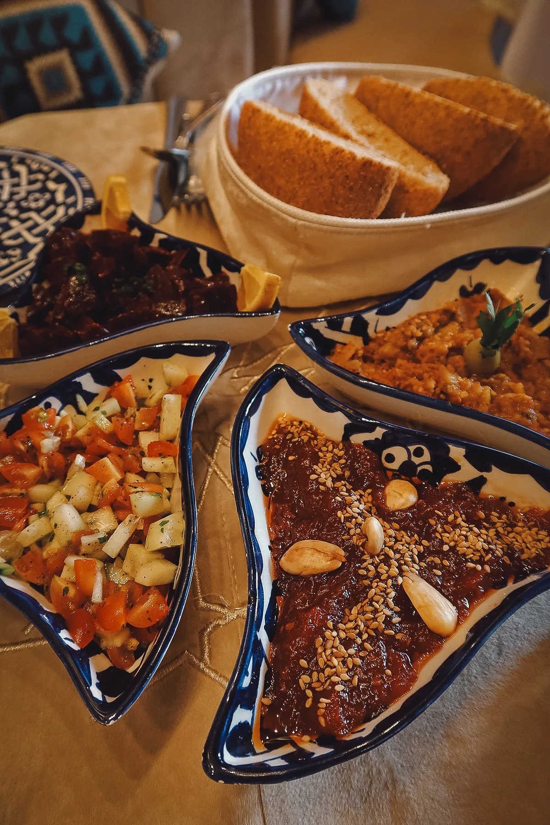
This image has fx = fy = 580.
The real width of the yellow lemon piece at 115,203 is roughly 2 centimeters.
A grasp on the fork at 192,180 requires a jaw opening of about 2 centimeters.
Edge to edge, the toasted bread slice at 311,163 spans 5 centimeters.
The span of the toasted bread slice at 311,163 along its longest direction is 11 centimeters.
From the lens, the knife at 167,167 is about 50 centimeters away.
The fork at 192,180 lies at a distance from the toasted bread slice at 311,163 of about 15 centimeters.
